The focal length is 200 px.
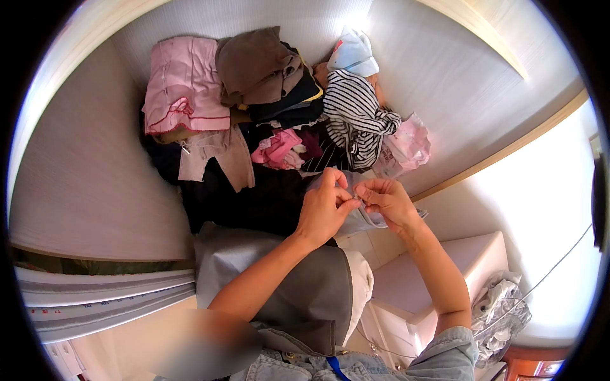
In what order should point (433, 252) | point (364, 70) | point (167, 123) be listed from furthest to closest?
point (364, 70), point (167, 123), point (433, 252)

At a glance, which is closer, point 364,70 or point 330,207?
point 330,207

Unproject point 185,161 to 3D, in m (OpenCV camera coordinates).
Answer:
(-0.305, -0.102, 0.414)

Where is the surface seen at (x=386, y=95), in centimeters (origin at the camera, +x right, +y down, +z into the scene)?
(26.9, -36.7, 56.8)

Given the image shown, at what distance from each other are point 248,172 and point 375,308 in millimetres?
505

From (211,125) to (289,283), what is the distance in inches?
15.01

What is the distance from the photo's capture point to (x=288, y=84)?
36.5cm

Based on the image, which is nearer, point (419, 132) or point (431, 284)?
point (431, 284)

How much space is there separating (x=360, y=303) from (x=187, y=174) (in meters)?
0.499

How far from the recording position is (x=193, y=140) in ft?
1.350

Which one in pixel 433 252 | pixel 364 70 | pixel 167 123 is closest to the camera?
pixel 433 252

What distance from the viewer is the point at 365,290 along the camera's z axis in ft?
1.150

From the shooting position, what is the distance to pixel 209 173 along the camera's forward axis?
19.12 inches

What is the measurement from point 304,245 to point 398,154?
0.452 metres

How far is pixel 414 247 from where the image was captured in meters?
0.275

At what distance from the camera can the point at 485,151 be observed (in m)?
0.315

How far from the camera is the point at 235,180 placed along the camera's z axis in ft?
1.684

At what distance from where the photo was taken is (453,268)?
0.243m

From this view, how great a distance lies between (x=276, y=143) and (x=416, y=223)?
1.435 feet

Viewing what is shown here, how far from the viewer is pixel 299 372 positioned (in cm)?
15.0

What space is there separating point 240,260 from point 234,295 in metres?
0.138

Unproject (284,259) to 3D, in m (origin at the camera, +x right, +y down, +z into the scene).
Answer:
(-0.034, 0.080, 0.269)
